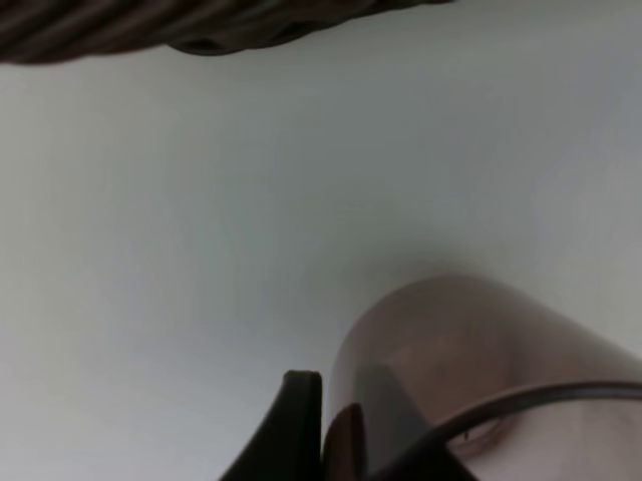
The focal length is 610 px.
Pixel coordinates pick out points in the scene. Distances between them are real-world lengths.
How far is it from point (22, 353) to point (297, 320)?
82 mm

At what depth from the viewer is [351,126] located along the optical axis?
0.586ft

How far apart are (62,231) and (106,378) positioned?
0.149ft

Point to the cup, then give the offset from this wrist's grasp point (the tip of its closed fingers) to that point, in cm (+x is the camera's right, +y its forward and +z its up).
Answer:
[472,360], offset (4.0, 5.8, -0.5)

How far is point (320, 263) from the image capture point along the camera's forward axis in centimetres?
18.2

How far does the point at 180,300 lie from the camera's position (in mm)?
182

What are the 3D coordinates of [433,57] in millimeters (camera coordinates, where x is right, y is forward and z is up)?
(31, 177, 54)

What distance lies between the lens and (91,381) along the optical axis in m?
0.18

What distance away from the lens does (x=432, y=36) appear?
177mm

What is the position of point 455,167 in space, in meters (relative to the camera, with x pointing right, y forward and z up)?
(0.038, 0.180, 0.023)

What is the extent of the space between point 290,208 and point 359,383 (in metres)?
0.06

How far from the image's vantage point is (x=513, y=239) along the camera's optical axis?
18.1cm

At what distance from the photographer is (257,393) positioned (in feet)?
0.60

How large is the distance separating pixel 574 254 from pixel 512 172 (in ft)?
0.10

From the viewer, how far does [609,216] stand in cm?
18.1
